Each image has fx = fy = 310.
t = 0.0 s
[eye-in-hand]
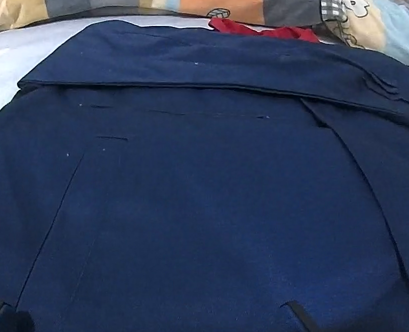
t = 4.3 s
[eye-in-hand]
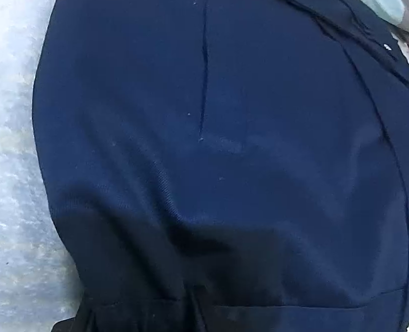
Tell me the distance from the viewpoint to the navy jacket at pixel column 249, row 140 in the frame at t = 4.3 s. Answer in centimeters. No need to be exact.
15 centimeters
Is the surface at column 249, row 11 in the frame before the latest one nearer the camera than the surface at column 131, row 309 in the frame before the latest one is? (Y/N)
N
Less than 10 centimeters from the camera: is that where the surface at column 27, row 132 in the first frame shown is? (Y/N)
N
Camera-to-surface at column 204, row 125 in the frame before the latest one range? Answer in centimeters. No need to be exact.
20 centimeters
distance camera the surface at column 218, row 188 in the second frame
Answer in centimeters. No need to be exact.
13 centimeters
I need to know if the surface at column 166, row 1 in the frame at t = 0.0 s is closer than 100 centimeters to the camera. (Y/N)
Y
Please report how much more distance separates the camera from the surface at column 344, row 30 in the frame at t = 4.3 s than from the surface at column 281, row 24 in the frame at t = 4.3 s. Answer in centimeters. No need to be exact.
9 centimeters
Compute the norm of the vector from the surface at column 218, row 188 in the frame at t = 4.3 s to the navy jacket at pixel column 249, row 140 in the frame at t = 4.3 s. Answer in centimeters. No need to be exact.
3 centimeters
